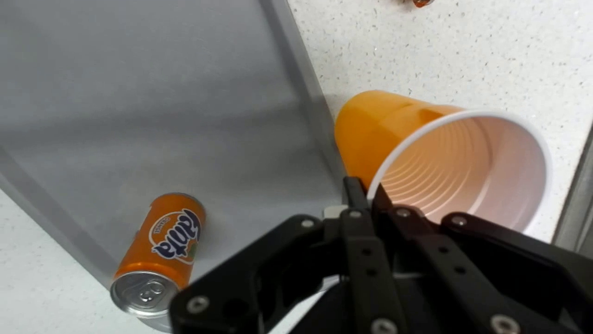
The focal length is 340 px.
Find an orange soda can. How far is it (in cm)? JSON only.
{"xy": [160, 253], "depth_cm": 27.0}
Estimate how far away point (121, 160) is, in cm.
32.1
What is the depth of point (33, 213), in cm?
32.5
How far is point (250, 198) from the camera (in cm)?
35.3
